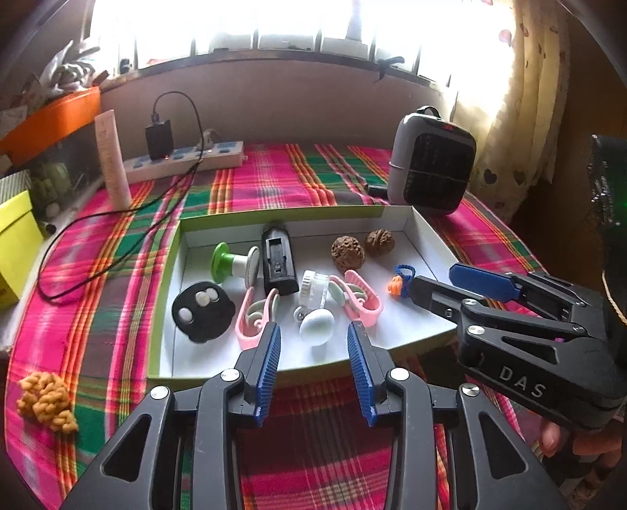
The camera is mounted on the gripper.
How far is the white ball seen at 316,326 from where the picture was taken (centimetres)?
14.9cm

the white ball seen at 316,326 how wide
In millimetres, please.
23mm

